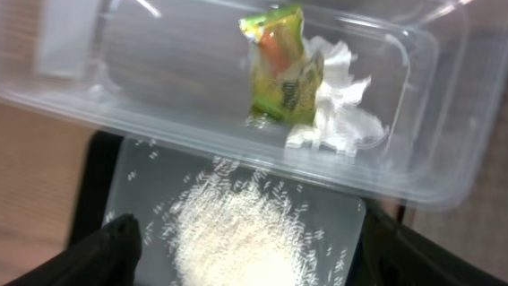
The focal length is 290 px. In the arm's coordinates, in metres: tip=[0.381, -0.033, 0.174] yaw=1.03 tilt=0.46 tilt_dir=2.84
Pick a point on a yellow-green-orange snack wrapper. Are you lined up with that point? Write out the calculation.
Yellow-green-orange snack wrapper: pixel (286, 75)
Where the gripper would land: (270, 159)
Error right in the picture ≈ 0.013 m
Error up in the picture ≈ 0.073 m
Picture right, in the arm's axes = (cos(yaw), sin(yaw)) = (cos(1.03), sin(1.03)) = (0.515, 0.857)
Picture up, in the arm's axes = (-sin(yaw), cos(yaw)) = (-0.857, 0.515)
Move = error right × picture right + error up × picture up = 0.013 × (0.515, 0.857) + 0.073 × (-0.857, 0.515) = (-0.056, 0.049) m
New position = tip + move = (0.381, -0.033) + (-0.056, 0.049) = (0.325, 0.016) m
Length of the move = √((-0.056)² + 0.049²) = 0.074 m
Lined up (within 0.02 m)? 0.074 ≥ 0.02, so no
